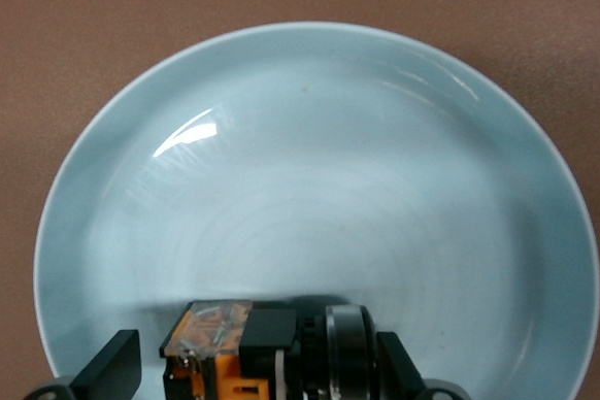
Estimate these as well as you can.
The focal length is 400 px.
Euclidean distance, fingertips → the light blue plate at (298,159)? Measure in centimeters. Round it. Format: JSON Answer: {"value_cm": 8}
